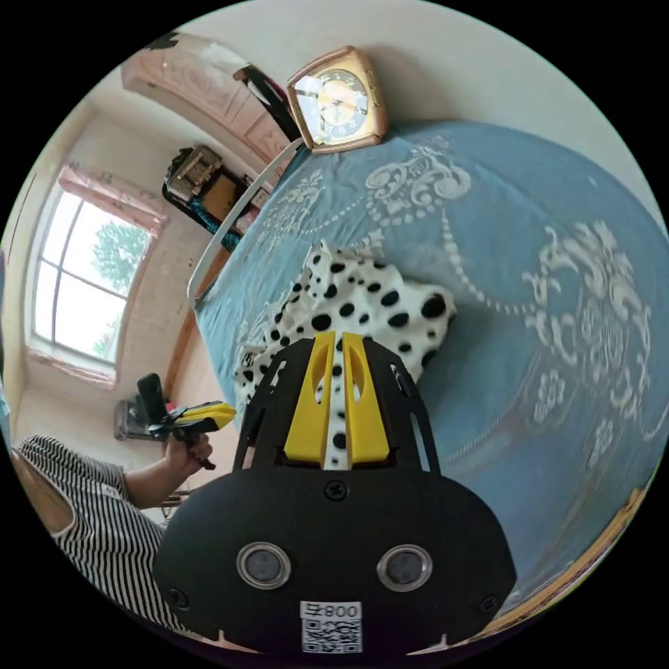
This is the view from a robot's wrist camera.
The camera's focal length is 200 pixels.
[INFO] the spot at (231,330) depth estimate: 55.1 cm
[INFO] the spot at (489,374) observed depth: 19.4 cm
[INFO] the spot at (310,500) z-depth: 4.1 cm
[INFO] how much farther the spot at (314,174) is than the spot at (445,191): 29.9 cm
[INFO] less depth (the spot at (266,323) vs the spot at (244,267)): The spot at (266,323)
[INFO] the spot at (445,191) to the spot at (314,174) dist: 53.7 cm
